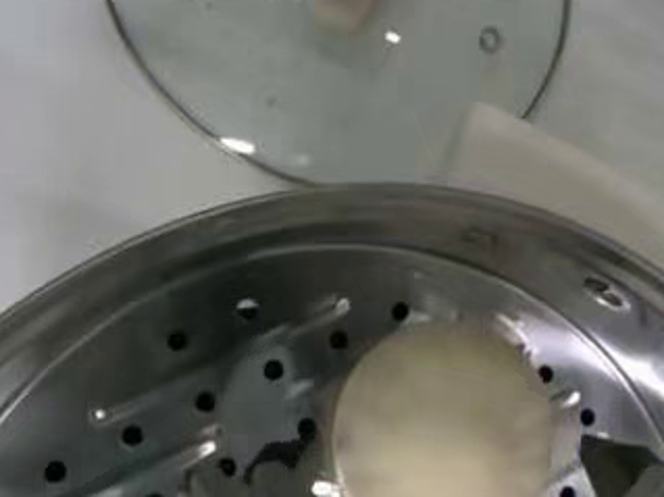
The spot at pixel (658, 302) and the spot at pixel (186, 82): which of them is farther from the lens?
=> spot at pixel (186, 82)
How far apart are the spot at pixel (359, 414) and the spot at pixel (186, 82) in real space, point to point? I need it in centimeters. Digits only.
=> 23.7
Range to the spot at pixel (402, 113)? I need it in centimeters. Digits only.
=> 40.5
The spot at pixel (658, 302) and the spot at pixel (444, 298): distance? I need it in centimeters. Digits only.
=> 7.3
